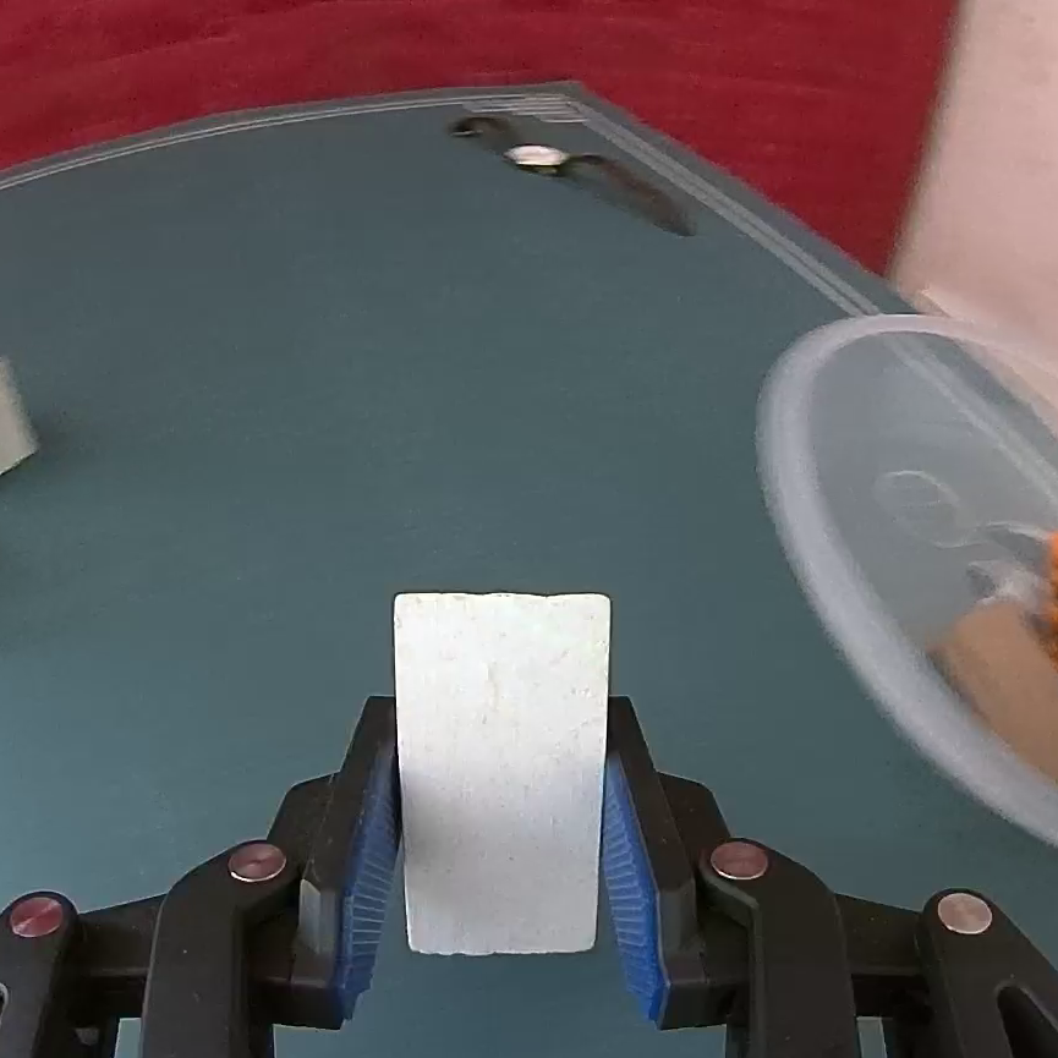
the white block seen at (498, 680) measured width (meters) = 0.029
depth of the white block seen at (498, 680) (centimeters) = 10.2
